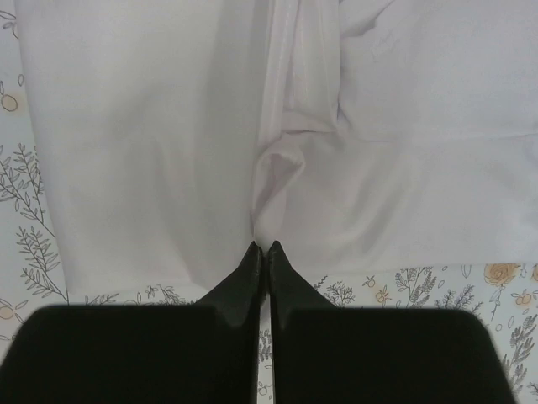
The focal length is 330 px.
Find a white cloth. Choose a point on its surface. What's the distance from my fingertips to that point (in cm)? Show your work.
Where the fingertips would meet: pixel (266, 248), depth ≈ 14.9 cm
White cloth: pixel (145, 90), depth ≈ 17.5 cm
Forward = object depth − fingertip depth = 17.5 − 14.9 = 2.6 cm
Right of the fingertips ≈ -6.5 cm
Down from the fingertips ≈ -8.1 cm
Straight-line distance = √(forward² + right² + down²) = √(2.6² + (-6.5)² + (-8.1)²) = 10.7 cm
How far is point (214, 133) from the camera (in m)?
0.187
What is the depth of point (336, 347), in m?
0.031
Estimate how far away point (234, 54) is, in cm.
17.6
